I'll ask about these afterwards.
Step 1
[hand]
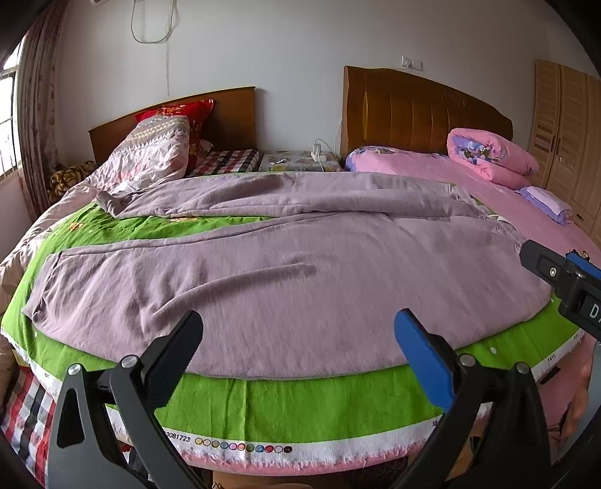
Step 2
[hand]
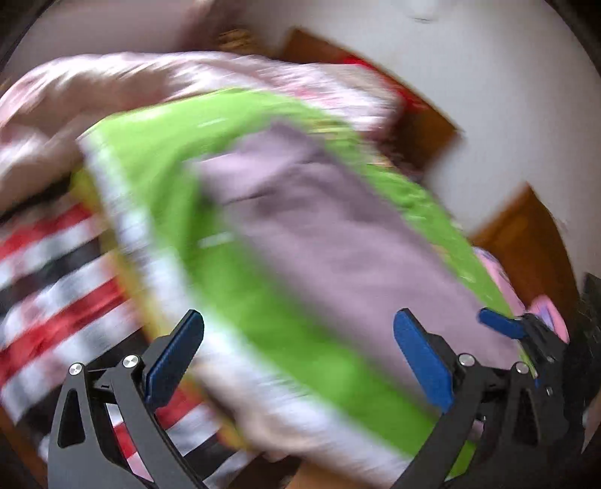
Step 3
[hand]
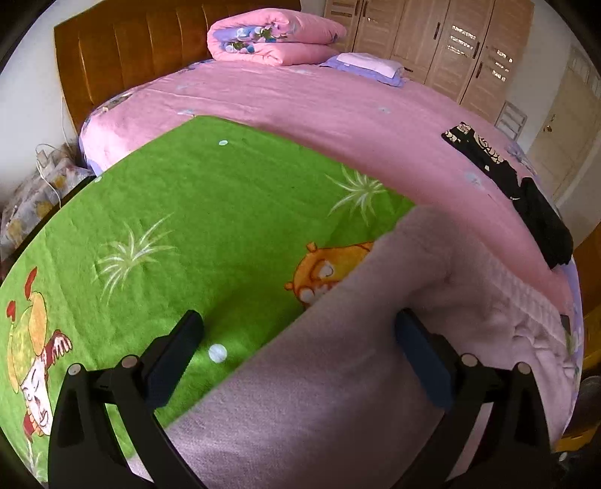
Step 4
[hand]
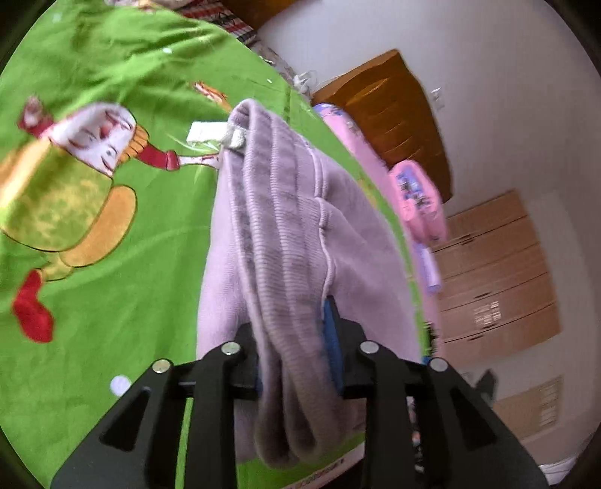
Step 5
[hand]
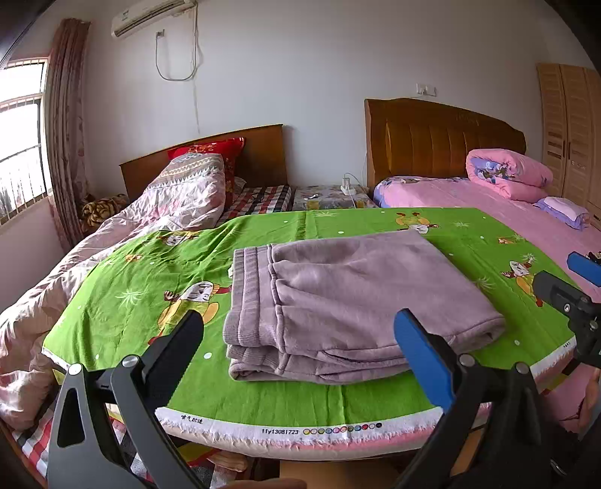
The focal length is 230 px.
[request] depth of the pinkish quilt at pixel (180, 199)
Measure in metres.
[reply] 1.182
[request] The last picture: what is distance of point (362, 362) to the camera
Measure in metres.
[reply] 0.178
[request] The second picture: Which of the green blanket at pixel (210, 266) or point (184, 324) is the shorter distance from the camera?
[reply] point (184, 324)
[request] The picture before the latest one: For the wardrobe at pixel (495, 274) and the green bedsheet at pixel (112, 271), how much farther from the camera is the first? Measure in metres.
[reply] 2.215
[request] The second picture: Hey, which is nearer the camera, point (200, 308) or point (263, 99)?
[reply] point (200, 308)
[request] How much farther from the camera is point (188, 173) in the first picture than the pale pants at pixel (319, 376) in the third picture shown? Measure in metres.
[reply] 1.010
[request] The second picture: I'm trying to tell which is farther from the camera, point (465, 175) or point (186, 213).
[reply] point (465, 175)
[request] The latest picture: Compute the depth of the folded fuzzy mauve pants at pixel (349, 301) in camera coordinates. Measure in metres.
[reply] 0.239
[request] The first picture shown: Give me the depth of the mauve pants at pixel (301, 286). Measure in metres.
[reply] 0.258
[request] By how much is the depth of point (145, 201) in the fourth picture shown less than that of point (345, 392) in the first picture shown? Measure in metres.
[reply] 0.051
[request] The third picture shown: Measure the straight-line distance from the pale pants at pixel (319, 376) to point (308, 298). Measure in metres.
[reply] 0.036
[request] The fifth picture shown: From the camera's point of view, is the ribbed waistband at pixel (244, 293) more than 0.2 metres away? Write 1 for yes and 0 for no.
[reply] 1
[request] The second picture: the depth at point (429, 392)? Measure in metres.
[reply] 0.070
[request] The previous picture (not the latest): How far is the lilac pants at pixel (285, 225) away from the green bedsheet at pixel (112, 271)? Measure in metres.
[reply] 0.089
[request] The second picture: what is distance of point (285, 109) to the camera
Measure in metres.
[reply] 0.304
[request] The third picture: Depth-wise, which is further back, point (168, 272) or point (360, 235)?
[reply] point (360, 235)
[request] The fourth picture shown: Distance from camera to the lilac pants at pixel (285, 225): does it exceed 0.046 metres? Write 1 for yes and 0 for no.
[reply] 1
